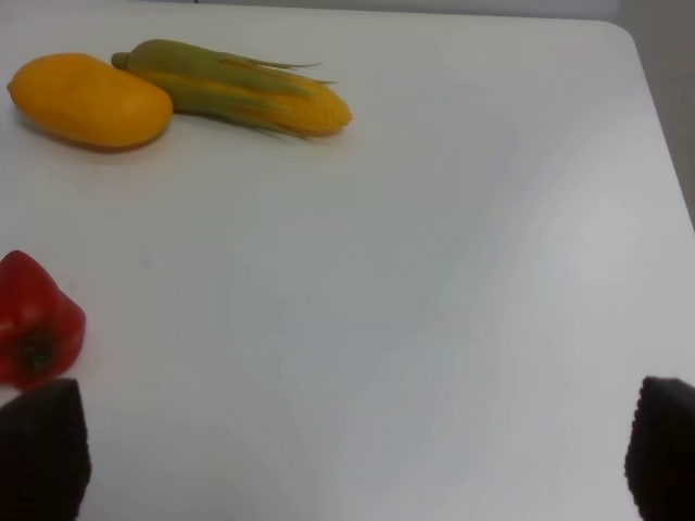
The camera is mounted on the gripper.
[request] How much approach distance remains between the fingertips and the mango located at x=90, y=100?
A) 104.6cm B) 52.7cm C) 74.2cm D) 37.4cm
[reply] D
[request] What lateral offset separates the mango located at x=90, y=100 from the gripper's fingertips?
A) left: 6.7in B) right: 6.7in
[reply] A
